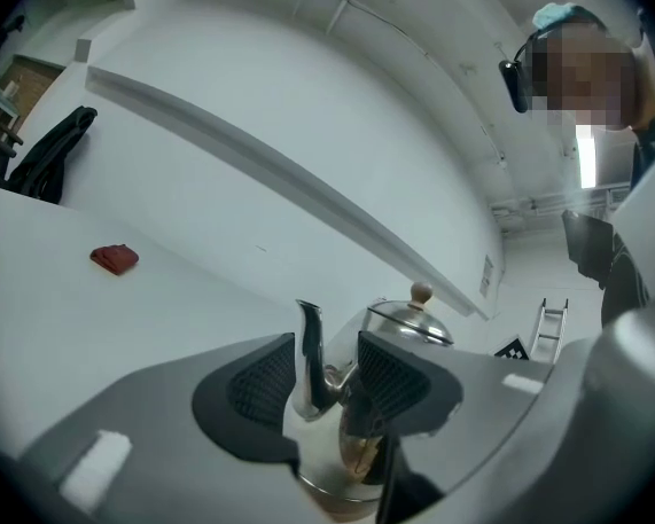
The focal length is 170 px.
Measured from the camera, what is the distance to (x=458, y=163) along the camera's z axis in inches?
61.36

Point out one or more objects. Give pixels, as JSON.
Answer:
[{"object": "thin curved spout", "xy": [311, 352]}]

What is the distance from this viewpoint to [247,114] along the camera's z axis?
28.85 inches

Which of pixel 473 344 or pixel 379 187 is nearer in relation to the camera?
pixel 379 187

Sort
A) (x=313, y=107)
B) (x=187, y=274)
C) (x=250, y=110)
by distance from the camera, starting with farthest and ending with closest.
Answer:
(x=313, y=107) > (x=250, y=110) > (x=187, y=274)

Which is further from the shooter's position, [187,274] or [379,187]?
[379,187]

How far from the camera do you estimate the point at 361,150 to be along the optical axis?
3.351 feet

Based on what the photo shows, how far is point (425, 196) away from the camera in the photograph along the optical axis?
4.184 ft

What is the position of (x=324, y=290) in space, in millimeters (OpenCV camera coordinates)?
(-23, 186, 1109)

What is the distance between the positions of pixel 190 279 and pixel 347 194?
0.909 m

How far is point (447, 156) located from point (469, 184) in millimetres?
539

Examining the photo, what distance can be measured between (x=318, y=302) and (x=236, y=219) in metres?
0.696

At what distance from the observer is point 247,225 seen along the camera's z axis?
0.924m

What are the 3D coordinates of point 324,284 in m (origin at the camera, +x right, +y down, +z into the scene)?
(-0.023, 0.148, 1.108)

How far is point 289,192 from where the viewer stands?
100.6 centimetres

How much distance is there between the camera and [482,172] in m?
1.619

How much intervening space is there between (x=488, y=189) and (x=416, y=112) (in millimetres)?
1546

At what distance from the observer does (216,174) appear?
2.747ft
